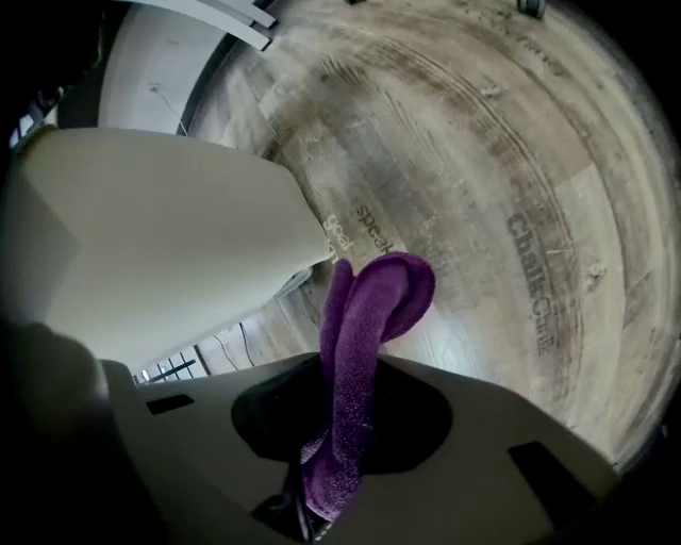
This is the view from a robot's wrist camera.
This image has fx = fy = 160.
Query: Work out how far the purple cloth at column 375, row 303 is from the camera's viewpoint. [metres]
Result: 0.087 metres
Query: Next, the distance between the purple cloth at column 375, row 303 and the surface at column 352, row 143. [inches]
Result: 9.0 inches
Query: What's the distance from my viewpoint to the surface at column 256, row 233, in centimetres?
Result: 15.3 centimetres
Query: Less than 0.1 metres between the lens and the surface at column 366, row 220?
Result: no
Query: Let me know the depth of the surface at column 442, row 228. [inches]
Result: 6.5 inches
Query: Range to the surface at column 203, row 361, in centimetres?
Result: 144.7 centimetres
